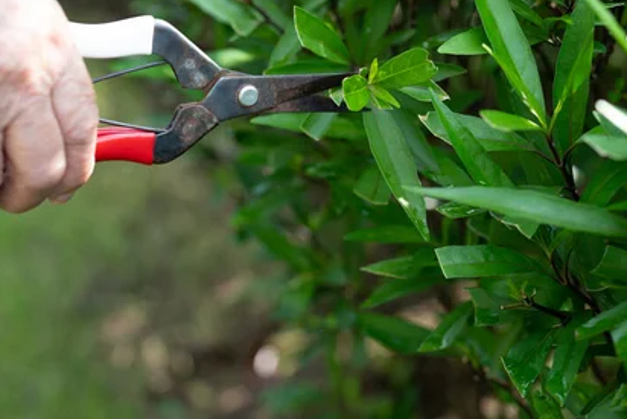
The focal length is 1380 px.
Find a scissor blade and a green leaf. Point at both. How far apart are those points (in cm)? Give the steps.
Scissor blade: at (270, 95), depth: about 57.6 cm
Green leaf: at (541, 209), depth: about 46.7 cm
Difference across the image: about 10.3 cm
Depth difference = 57.6 - 46.7 = 10.9 cm
Total distance = sqrt(difference across the image^2 + depth difference^2) = sqrt(10.3^2 + 10.9^2) = 15.0 cm
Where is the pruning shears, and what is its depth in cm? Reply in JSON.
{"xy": [189, 73], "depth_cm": 58.2}
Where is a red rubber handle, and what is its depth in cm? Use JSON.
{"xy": [104, 151], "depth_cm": 58.4}
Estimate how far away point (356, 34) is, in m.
0.626
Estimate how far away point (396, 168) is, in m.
0.543
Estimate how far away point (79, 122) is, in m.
0.546
